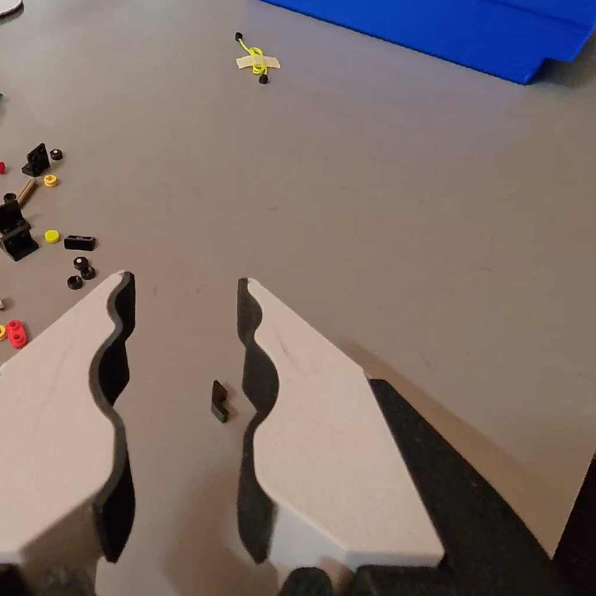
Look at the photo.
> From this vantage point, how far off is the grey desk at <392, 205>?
32.4 centimetres
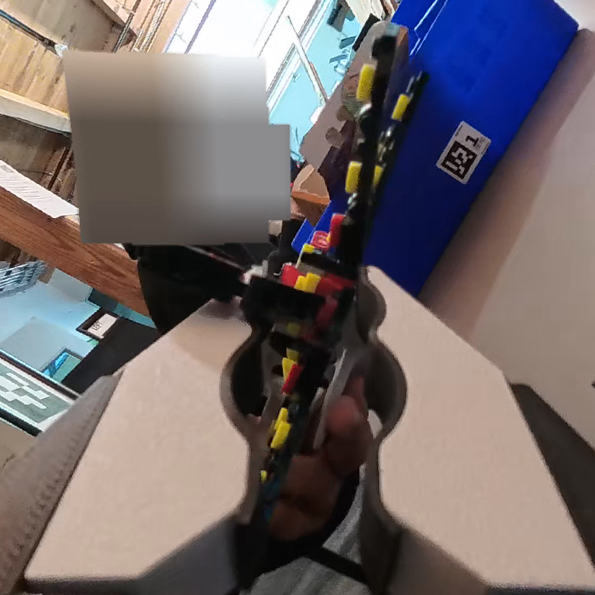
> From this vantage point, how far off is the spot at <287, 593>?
217.1 centimetres
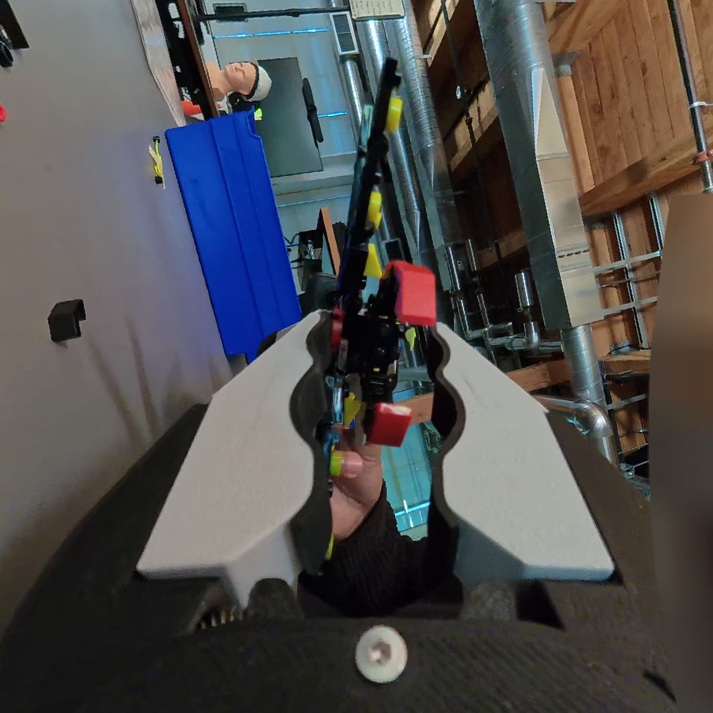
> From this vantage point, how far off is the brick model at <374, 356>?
14.3 centimetres
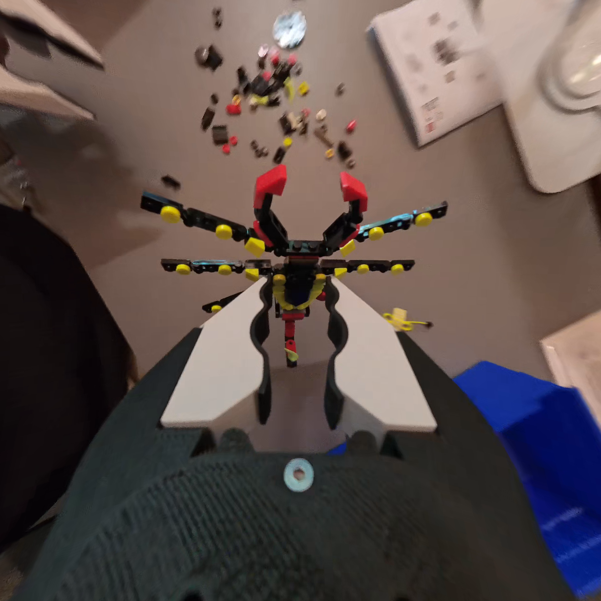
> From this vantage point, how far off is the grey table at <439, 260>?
30.5 centimetres
